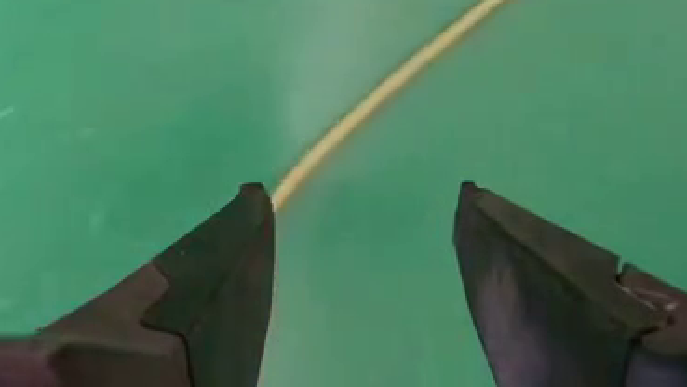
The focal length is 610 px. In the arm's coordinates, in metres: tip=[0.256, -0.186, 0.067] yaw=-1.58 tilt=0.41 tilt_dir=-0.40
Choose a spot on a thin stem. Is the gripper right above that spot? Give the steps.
Thin stem: pixel (455, 30)
Spot straight below the gripper: (310, 178)
Error right in the image ~ 0.045 m
Error up in the image ~ 0.044 m
Image right, in the arm's axes = (cos(yaw), sin(yaw)) = (cos(-1.58), sin(-1.58)) = (-0.009, -1.000)
Image up, in the arm's axes = (-sin(yaw), cos(yaw)) = (1.000, -0.009)
Move = error right * image right + error up * image up = 0.045 * (-0.009, -1.000) + 0.044 * (1.000, -0.009) = (0.044, -0.045) m
Goal = tip + move = (0.256, -0.186) + (0.044, -0.045) = (0.300, -0.231) m
Distance to move = sqrt(0.044**2 + (-0.045)**2) = 0.063 m
Lined up (within 0.02 m)? 0.063 >= 0.02, so no
